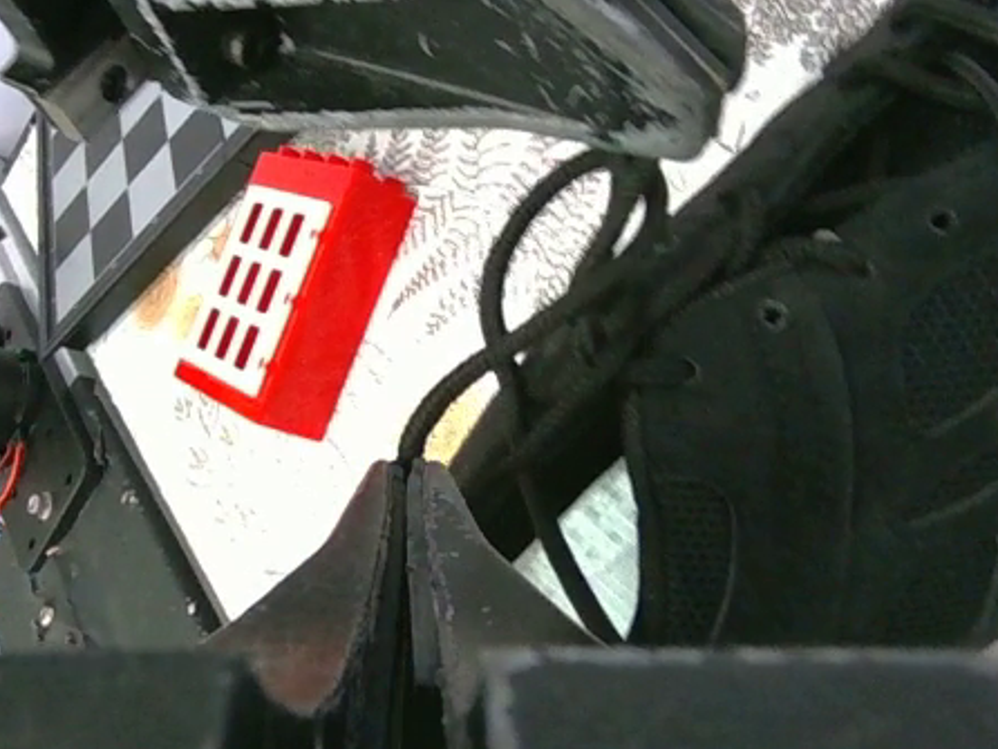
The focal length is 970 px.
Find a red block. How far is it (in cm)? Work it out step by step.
Position in the image: (316, 235)
Endpoints: (244, 414), (346, 159)
Size in the image = sqrt((346 - 244)**2 + (414 - 159)**2) = 275 px
Physical size ~ 9.7 cm
Distance from the camera = focal length * physical size / size in the image = 970 * 9.7 / 275 = 34.2 cm
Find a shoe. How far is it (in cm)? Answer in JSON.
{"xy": [954, 370], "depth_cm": 14.6}
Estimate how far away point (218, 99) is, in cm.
15.6
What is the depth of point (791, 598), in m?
0.15
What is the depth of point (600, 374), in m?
0.16
